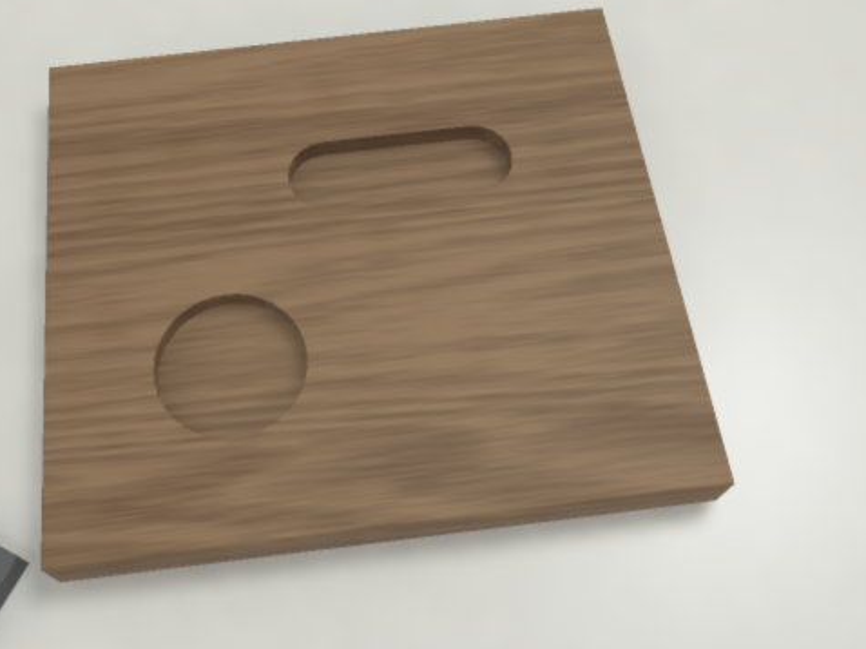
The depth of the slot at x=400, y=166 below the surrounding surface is 0.3 in.
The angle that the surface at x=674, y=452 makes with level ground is 0°.
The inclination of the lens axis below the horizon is 66°.
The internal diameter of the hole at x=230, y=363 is 1.7 in.
